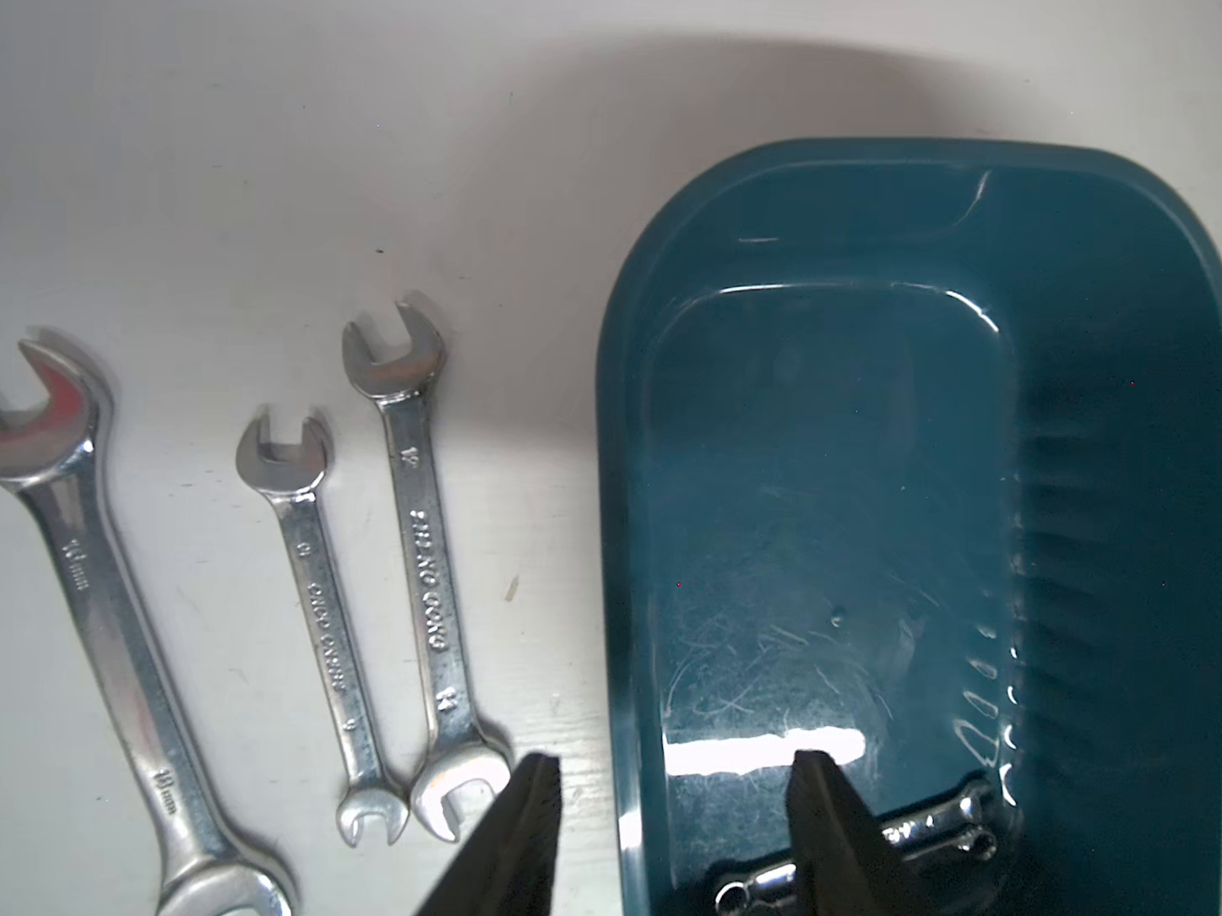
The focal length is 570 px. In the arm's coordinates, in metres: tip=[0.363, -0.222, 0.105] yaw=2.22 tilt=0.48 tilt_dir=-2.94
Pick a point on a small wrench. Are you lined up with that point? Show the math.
Small wrench: pixel (934, 820)
Where the gripper would land: (620, 610)
Offset right in the picture ~ 0.112 m
Offset up in the picture ~ -0.079 m
Picture right, in the arm's axes = (cos(yaw), sin(yaw)) = (cos(2.22), sin(2.22)) = (-0.605, 0.797)
Picture up, in the arm's axes = (-sin(yaw), cos(yaw)) = (-0.797, -0.605)
Move = offset right * picture right + offset up * picture up = 0.112 * (-0.605, 0.797) + (-0.079) * (-0.797, -0.605) = (-0.005, 0.137) m
Goal = tip + move = (0.363, -0.222) + (-0.005, 0.137) = (0.358, -0.085) m
Length of the move = sqrt((-0.005)**2 + 0.137**2) = 0.137 m
Lined up (within 0.02 m)? 0.137 >= 0.02, so no
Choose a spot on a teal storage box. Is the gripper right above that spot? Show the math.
Teal storage box: pixel (930, 447)
Where the gripper would land: (620, 610)
Offset right in the picture ~ 0.107 m
Offset up in the picture ~ 0.048 m
Picture right, in the arm's axes = (cos(yaw), sin(yaw)) = (cos(2.22), sin(2.22)) = (-0.605, 0.797)
Picture up, in the arm's axes = (-sin(yaw), cos(yaw)) = (-0.797, -0.605)
Move = offset right * picture right + offset up * picture up = 0.107 * (-0.605, 0.797) + 0.048 * (-0.797, -0.605) = (-0.103, 0.056) m
Goal = tip + move = (0.363, -0.222) + (-0.103, 0.056) = (0.260, -0.166) m
Length of the move = sqrt((-0.103)**2 + 0.056**2) = 0.117 m
Lined up (within 0.02 m)? 0.117 >= 0.02, so no
